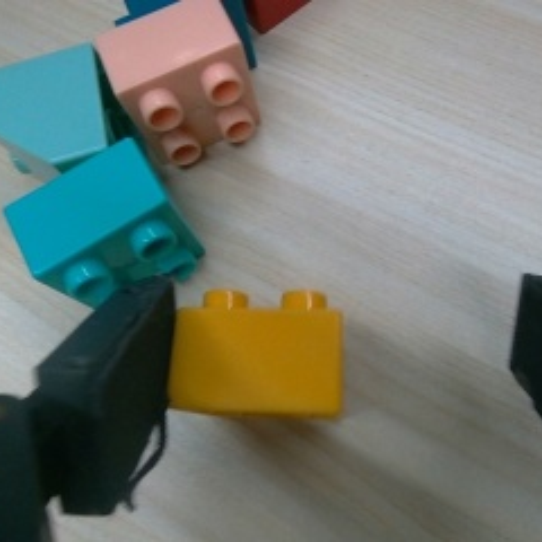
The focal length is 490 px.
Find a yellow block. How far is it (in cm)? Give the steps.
Position in the image: (258, 357)
Opposite edges: (172, 353), (342, 353)
Apparent size = 342 − 172 = 170 px
True size ≈ 3.1 cm
Distance = focal length × true size ÷ apparent size = 490 × 3.1 ÷ 170 = 8.9 cm
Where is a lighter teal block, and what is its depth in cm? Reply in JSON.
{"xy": [39, 107], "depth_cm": 11.2}
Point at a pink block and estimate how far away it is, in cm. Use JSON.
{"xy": [188, 73], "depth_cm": 11.4}
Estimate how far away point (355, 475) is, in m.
0.111
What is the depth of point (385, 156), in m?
0.137
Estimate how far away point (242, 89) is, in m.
0.118
